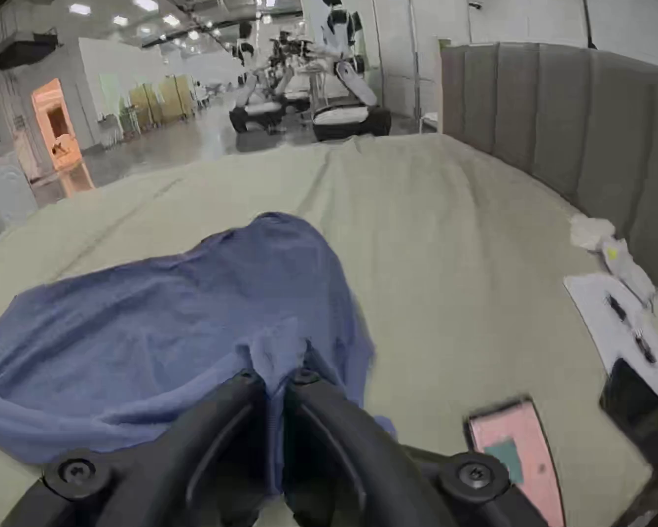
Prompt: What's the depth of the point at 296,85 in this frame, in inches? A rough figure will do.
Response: 169

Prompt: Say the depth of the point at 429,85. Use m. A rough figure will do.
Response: 2.52

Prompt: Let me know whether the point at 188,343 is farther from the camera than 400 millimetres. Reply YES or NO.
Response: NO.

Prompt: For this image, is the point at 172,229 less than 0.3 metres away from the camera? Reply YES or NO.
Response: NO.

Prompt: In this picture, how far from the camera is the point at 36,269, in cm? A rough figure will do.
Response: 41

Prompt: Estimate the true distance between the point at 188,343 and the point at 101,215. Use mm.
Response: 628

